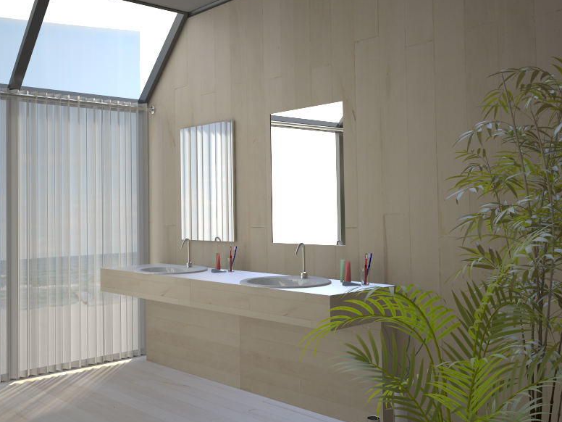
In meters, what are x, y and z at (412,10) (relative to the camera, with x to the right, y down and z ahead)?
(0.71, -1.09, 3.44)

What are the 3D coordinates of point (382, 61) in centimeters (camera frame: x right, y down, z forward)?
(57, -84, 360)

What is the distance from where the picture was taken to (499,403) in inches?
123

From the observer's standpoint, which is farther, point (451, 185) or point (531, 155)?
point (451, 185)

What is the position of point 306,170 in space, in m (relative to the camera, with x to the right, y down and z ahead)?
(0.16, -0.26, 4.06)

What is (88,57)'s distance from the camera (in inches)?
584

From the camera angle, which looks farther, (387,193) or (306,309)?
(387,193)

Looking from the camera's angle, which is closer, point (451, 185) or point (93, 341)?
point (451, 185)

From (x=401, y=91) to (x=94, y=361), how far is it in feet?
10.4

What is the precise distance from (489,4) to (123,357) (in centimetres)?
379

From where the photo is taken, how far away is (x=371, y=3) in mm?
3643

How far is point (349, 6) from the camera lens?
377cm

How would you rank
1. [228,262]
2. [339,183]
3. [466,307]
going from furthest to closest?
[228,262], [339,183], [466,307]

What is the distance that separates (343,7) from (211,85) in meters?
1.35

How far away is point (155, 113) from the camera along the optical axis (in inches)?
211

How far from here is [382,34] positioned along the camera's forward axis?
359 cm

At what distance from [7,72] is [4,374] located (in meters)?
11.2

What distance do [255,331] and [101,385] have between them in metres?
1.20

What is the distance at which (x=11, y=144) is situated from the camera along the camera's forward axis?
4625mm

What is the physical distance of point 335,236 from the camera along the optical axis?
3889 millimetres

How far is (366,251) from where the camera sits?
3708 mm

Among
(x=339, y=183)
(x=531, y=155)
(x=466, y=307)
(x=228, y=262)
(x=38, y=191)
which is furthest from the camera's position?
(x=38, y=191)

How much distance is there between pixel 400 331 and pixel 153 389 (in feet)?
6.02
